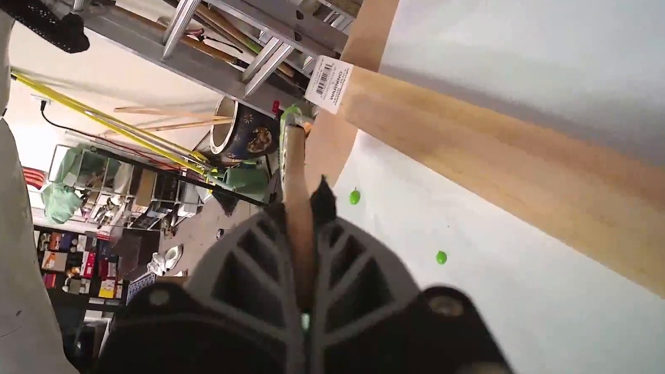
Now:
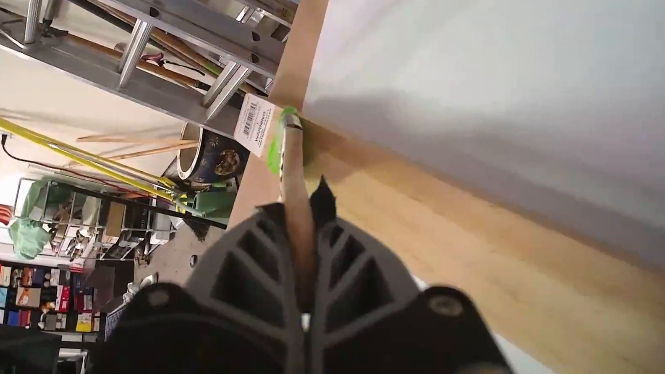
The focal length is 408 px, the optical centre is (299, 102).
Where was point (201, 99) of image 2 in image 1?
[240, 75]
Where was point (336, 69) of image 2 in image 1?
[417, 31]
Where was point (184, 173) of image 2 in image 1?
[216, 148]
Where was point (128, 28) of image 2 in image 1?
[173, 2]
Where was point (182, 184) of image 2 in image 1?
[213, 159]
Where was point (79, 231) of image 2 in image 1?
[110, 199]
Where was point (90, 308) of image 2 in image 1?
[114, 275]
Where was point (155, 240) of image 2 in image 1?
[183, 212]
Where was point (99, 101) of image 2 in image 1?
[139, 72]
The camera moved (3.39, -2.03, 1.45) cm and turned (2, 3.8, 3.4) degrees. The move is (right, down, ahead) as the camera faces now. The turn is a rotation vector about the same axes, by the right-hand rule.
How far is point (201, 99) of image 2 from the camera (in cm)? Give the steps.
In image 1: (240, 75)
Lens distortion: small
Without the rotation = (240, 75) rotated by (-2, -3.8, -3.4) degrees = (211, 93)
Shift in x = 211 - 201 = 10 px
Pixels from centre = 211 - 299 = -88 px
Depth = (focal length * move right - pixels from centre * move ahead) / shift = (408 * 3.39 - (-88) * 1.45) / 10 = (1383.12 - (-127.6)) / 10 = 1510.72 / 10 = 151.1 cm
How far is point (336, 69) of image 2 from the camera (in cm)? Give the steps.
In image 1: (417, 31)
Lens distortion: small
Without the rotation = (417, 31) rotated by (-2, -3.8, -3.4) degrees = (384, 41)
Shift in x = 384 - 336 = 48 px
Pixels from centre = 384 - 299 = 85 px
Depth = (focal length * move right - pixels from centre * move ahead) / shift = (408 * 3.39 - 85 * 1.45) / 48 = (1383.12 - 123.25) / 48 = 1259.87 / 48 = 26.2 cm
